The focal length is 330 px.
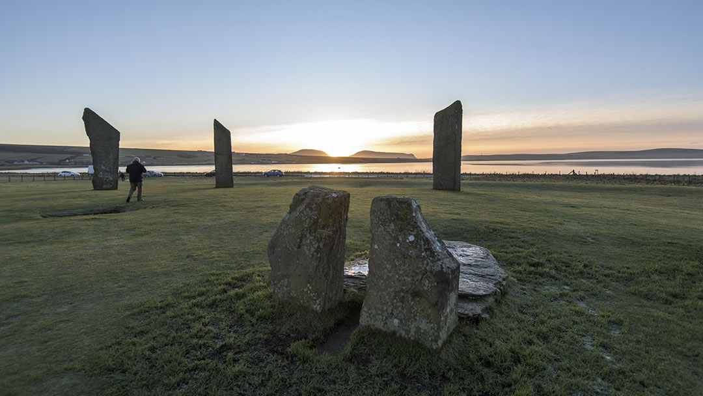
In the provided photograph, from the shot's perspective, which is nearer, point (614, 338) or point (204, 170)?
point (614, 338)

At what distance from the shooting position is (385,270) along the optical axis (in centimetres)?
433

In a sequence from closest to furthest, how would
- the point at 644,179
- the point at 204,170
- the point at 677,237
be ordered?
1. the point at 677,237
2. the point at 644,179
3. the point at 204,170

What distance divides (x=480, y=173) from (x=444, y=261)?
154 feet

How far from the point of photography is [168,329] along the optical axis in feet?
14.9

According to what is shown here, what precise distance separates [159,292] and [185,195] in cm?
1560

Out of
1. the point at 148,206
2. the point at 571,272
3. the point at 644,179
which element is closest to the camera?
the point at 571,272

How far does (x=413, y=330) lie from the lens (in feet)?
13.7

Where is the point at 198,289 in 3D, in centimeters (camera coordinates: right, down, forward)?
(-266, 159, 575)

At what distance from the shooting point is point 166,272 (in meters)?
6.67

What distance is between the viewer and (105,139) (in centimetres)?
2256

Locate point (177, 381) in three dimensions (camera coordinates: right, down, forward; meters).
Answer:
(-1.91, 2.02, 3.63)

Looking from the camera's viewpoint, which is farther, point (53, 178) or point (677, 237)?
point (53, 178)

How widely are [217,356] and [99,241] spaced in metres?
7.22

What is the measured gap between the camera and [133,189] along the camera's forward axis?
53.9ft

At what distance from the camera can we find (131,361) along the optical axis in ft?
12.7

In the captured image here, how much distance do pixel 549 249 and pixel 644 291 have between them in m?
2.30

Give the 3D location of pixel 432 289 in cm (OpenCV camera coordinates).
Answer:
(98, 110, 399)

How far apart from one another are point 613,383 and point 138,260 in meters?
8.51

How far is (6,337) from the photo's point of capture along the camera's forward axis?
4324mm

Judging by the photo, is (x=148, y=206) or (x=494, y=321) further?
(x=148, y=206)

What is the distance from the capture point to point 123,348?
412 cm

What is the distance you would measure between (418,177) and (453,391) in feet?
127
